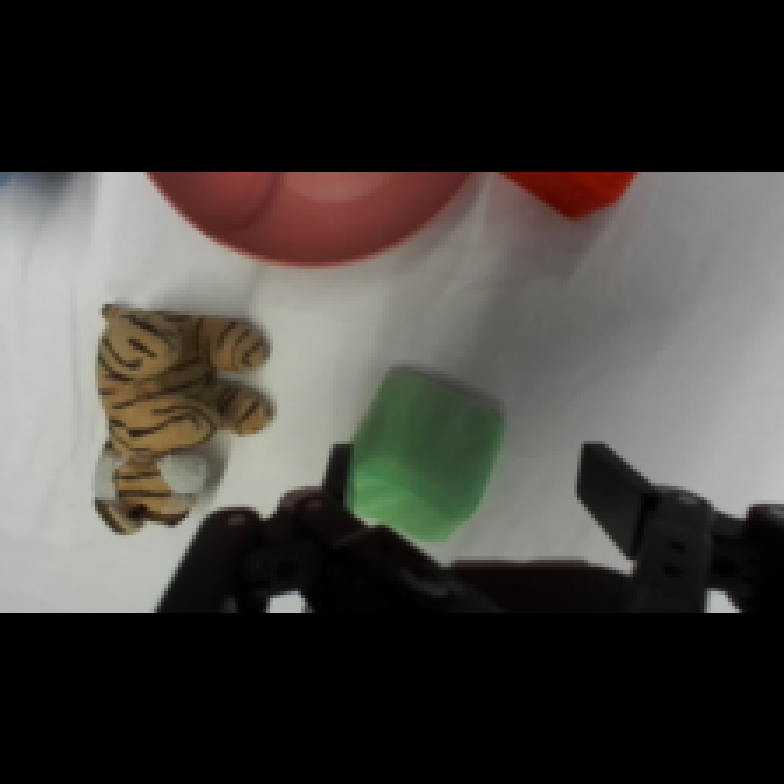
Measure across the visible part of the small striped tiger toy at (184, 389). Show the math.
Real size ≈ 11.9 cm
Endpoints: (181, 521), (187, 318)
Apparent size = √((187 − 181)² + (521 − 318)²) = 203 px
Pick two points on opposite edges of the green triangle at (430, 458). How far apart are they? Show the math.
Real size ≈ 7.6 cm
Endpoints: (357, 429), (487, 481)
Apparent size = √((487 − 357)² + (481 − 429)²) = 140 px
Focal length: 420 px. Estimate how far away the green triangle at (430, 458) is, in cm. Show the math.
Depth = focal length × real size ÷ apparent size = 420 × 7.6 ÷ 140 = 22.8 cm
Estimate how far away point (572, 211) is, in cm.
22.5
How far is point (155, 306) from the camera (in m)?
0.265
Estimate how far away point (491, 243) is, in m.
0.242
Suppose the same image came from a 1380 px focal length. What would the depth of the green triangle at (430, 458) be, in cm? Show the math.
Depth = focal length × real size ÷ apparent size = 1380 × 7.6 ÷ 140 = 74.9 cm
